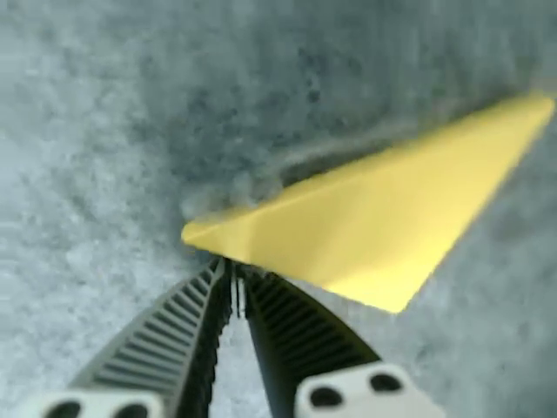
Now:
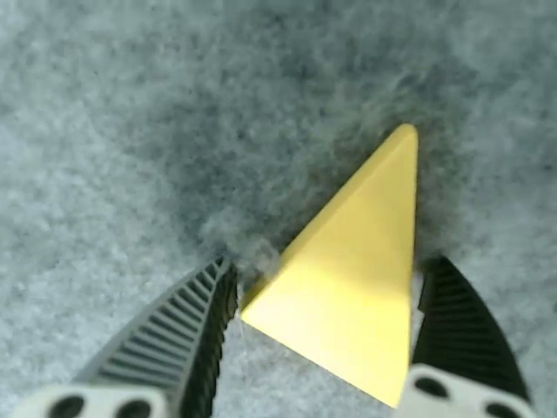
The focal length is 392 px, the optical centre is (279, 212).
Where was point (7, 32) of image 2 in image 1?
out of view
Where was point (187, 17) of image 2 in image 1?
out of view
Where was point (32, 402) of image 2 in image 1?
on the gripper
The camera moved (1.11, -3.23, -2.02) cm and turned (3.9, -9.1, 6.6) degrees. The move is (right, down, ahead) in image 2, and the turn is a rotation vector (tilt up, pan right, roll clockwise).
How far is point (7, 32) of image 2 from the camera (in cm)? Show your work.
Match in image 1: out of view, so can't triangulate
Depth ≈ 10.5 cm
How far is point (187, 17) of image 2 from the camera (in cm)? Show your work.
Match in image 1: out of view, so can't triangulate
Depth ≈ 10.3 cm
